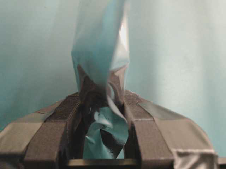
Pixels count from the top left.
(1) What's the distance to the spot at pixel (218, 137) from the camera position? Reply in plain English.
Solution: The spot at pixel (218, 137) sits 15.6 cm from the camera.
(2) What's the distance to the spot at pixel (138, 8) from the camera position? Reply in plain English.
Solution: The spot at pixel (138, 8) sits 21.3 cm from the camera.
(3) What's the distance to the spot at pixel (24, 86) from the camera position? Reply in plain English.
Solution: The spot at pixel (24, 86) sits 15.7 cm from the camera.
